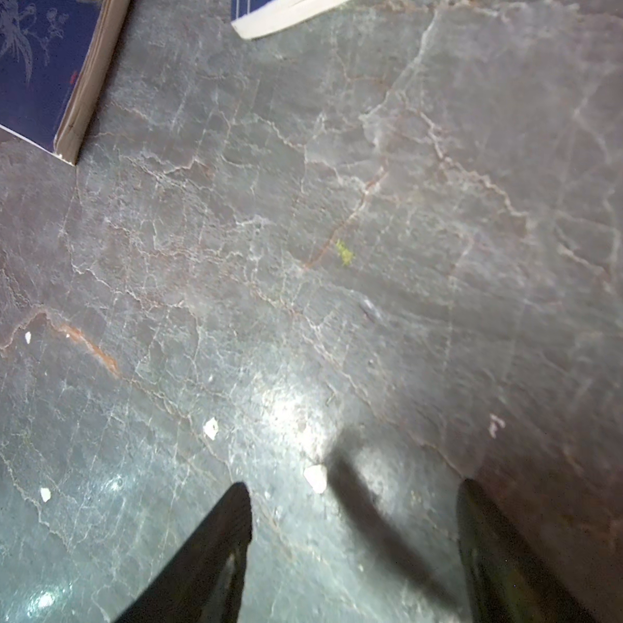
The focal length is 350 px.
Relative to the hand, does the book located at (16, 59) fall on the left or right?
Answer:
left
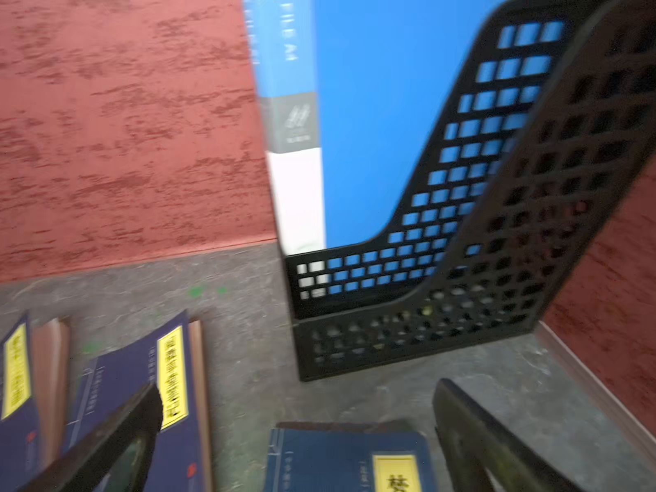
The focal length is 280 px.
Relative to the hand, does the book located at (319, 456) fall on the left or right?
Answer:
right
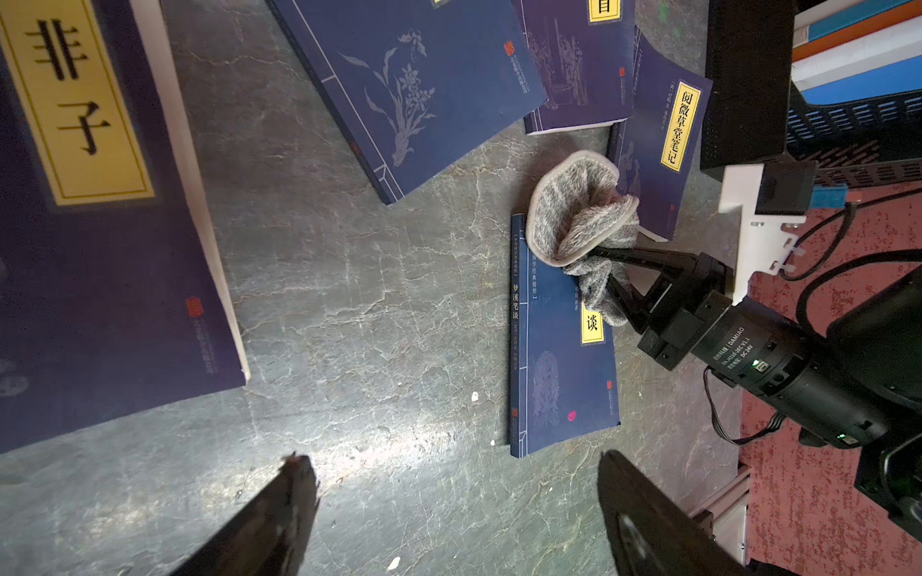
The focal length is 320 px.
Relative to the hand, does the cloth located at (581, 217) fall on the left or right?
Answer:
right
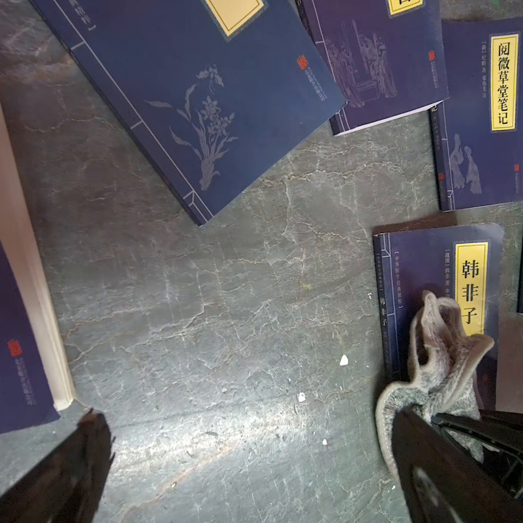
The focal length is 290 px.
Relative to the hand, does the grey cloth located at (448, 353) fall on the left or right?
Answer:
right
